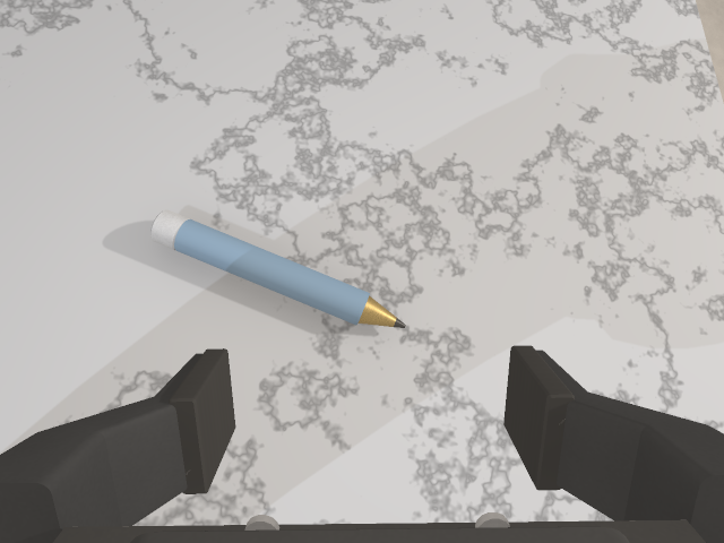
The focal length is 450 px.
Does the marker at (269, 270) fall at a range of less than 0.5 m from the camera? yep
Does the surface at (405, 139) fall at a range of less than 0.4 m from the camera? yep
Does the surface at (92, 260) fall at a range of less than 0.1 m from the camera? nope
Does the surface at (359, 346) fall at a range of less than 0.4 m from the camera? yep
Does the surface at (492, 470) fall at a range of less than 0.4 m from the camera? yep
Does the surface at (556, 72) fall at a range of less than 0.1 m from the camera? nope
